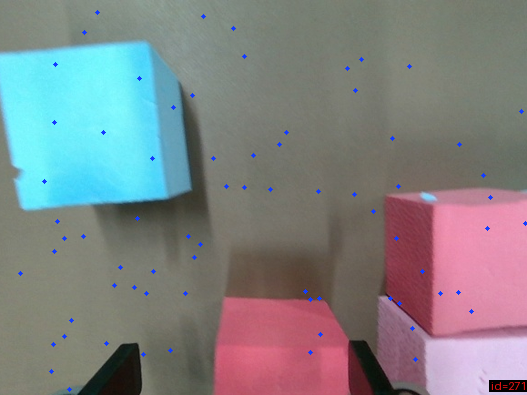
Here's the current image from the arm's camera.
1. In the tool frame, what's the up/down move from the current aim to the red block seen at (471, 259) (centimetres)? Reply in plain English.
Moving 4.3cm up aligns it.
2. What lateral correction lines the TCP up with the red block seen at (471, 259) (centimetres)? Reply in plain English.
From here, 9.9cm right.
